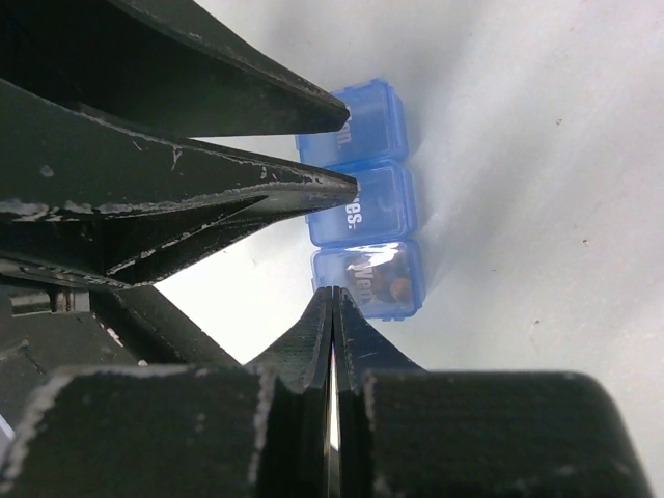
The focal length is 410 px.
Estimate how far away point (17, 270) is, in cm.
9.3
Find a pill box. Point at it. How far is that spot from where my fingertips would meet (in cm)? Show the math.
Where the fingertips would meet: pixel (333, 297), depth ≈ 14.9 cm
Pill box: pixel (381, 275), depth ≈ 15.2 cm
Ahead = object depth − fingertip depth = 15.2 − 14.9 = 0.3 cm
Right of the fingertips ≈ 1.8 cm
Down from the fingertips ≈ -0.8 cm
Straight-line distance = √(ahead² + right² + down²) = √(0.3² + 1.8² + (-0.8)²) = 2.0 cm
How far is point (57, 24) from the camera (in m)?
0.088
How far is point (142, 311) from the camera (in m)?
0.232
